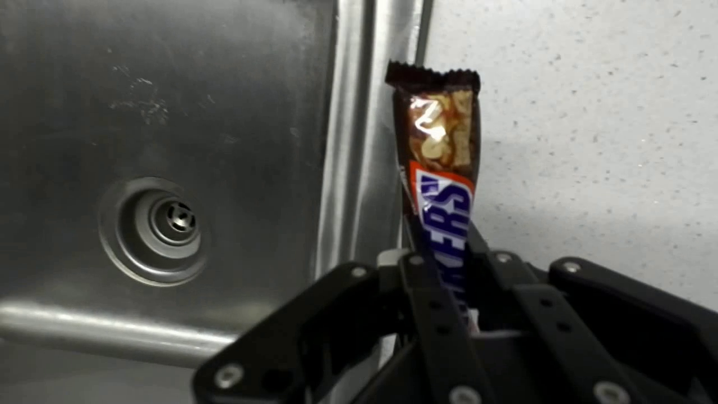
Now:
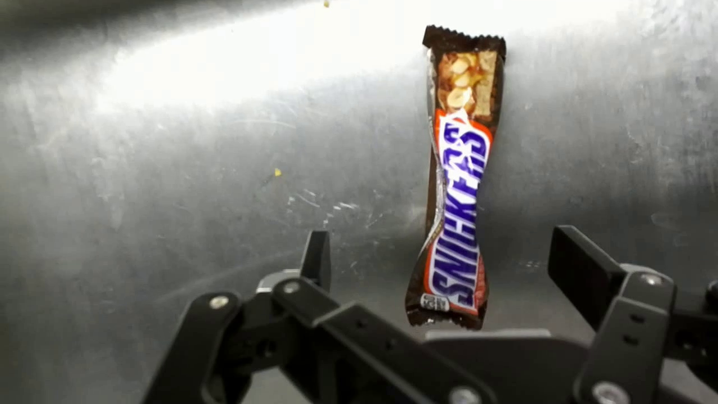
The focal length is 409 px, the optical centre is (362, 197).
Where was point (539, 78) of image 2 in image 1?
[251, 44]
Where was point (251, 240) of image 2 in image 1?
[89, 86]
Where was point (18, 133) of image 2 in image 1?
out of view
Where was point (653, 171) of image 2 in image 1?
[295, 107]
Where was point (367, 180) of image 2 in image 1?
[159, 70]
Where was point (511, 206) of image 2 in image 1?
[229, 105]
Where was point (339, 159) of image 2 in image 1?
[145, 54]
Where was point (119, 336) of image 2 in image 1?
[0, 120]
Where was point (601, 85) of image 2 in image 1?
[278, 56]
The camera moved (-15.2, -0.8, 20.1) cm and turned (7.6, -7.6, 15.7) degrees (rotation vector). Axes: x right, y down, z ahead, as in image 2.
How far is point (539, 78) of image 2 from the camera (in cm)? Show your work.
Match in image 1: (251, 44)
Lens distortion: small
With the camera's turn undone = (251, 44) rotated by (-7.6, 7.6, -15.7) degrees = (282, 132)
Shift in x = 282 − 539 = -257 px
Pixels from centre = 282 − 362 = -80 px
Depth = (focal length × move right − pixels from centre × move ahead) / shift = (409 × (-15.2) − (-80) × 20.1) / (-257) = (-6216.8 − (-1608)) / (-257) = -4608.8 / (-257) = 17.9 cm
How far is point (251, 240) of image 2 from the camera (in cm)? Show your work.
Match in image 1: (89, 86)
Lens distortion: small
With the camera's turn undone = (89, 86) rotated by (-7.6, 7.6, -15.7) degrees = (154, 211)
Shift in x = 154 − 251 = -97 px
Pixels from centre = 154 − 362 = -208 px
Depth = (focal length × move right − pixels from centre × move ahead) / shift = (409 × (-15.2) − (-208) × 20.1) / (-97) = (-6216.8 − (-4180.8)) / (-97) = -2036 / (-97) = 21.0 cm
